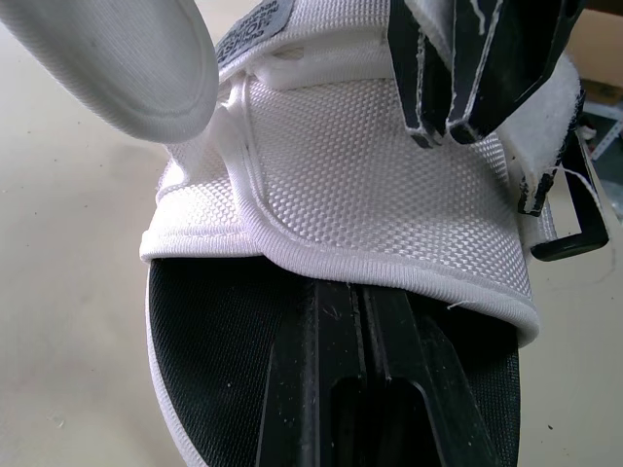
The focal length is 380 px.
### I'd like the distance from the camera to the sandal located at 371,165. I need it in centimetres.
8.4 centimeters

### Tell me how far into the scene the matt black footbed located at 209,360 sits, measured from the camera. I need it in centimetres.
8.9 centimeters

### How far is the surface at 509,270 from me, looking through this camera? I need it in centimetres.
8.7 centimeters

